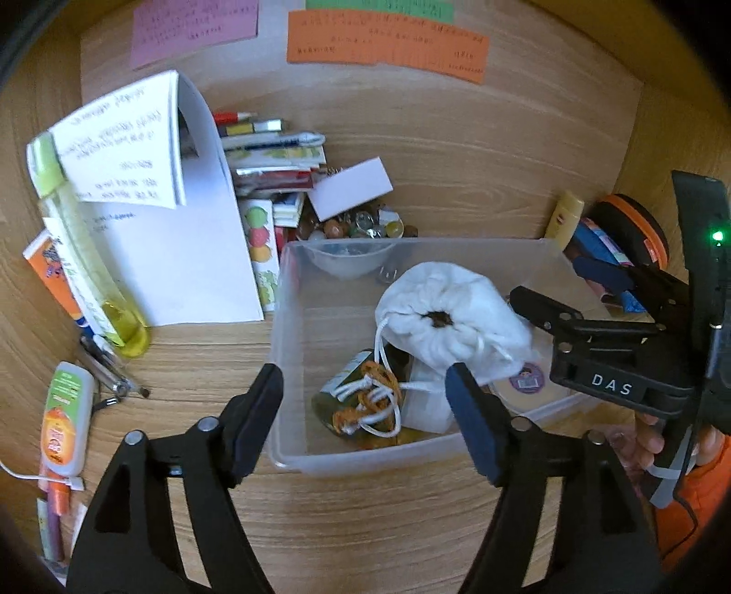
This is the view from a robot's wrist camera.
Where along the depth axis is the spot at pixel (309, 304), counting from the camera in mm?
263
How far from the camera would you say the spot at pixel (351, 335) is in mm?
243
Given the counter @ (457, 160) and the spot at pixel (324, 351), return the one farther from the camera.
counter @ (457, 160)
